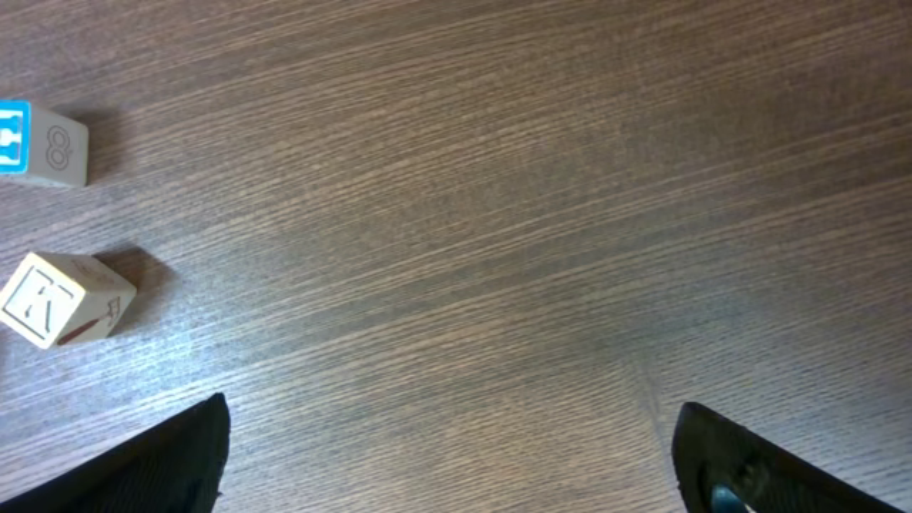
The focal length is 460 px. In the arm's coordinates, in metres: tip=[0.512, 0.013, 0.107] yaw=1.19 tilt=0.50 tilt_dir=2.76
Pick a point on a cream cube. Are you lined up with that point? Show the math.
Cream cube: at (67, 297)
Spot straight below the gripper: (451, 350)
Error right in the picture ≈ -0.156 m
Error up in the picture ≈ 0.024 m
Picture right, in the arm's axes = (cos(yaw), sin(yaw)) = (cos(1.19), sin(1.19)) = (0.372, 0.928)
Picture up, in the arm's axes = (-sin(yaw), cos(yaw)) = (-0.928, 0.372)
Move = error right × picture right + error up × picture up = -0.156 × (0.372, 0.928) + 0.024 × (-0.928, 0.372) = (-0.080, -0.136) m
New position = tip + move = (0.512, 0.013) + (-0.080, -0.136) = (0.432, -0.123) m
Distance to move = √((-0.080)² + (-0.136)²) = 0.158 m
Lined up (within 0.02 m)? 0.158 ≥ 0.02, so no
